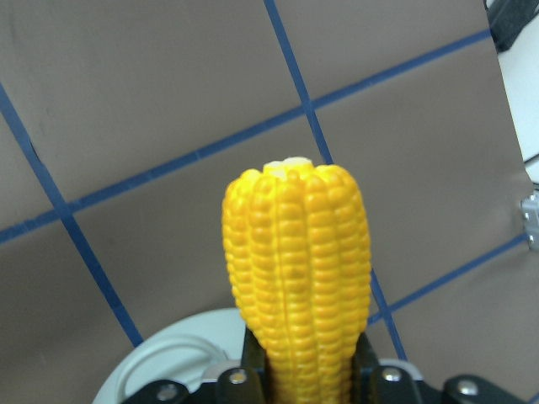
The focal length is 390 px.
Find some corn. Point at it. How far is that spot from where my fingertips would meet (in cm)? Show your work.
Where the fingertips would meet: at (301, 343), depth ≈ 16.0 cm
Corn: at (296, 240), depth ≈ 11.3 cm
Forward = object depth − fingertip depth = 11.3 − 16.0 = -4.7 cm
Right of the fingertips ≈ -0.5 cm
Down from the fingertips ≈ -4.7 cm
Straight-line distance = √(forward² + right² + down²) = √((-4.7)² + (-0.5)² + (-4.7)²) = 6.7 cm
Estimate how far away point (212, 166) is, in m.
0.355
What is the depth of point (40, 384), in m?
0.334
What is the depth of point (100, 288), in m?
0.339
